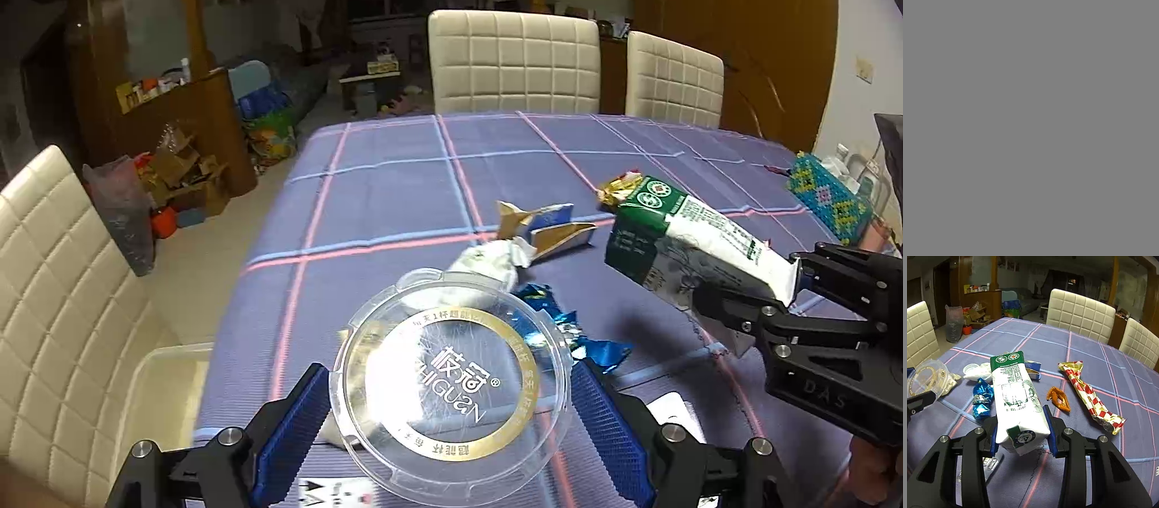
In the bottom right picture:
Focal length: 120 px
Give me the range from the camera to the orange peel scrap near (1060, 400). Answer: approximately 0.227 m
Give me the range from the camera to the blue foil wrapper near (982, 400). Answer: approximately 0.177 m
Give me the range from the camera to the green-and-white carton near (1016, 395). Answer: approximately 0.094 m
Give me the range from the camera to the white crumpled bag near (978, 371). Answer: approximately 0.225 m
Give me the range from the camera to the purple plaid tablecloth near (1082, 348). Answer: approximately 0.408 m
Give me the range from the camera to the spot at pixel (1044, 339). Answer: approximately 0.414 m
